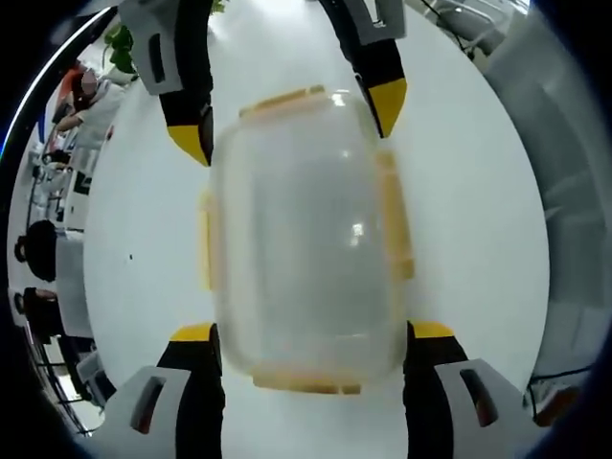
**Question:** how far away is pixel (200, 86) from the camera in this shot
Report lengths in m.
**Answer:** ~0.08 m

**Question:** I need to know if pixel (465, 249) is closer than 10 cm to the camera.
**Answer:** no

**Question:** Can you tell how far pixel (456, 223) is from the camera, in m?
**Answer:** ~0.14 m

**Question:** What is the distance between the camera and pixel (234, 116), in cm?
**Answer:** ~22 cm

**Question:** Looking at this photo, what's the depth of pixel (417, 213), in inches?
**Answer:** ~6 in

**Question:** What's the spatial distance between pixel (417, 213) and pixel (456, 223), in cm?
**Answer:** ~4 cm

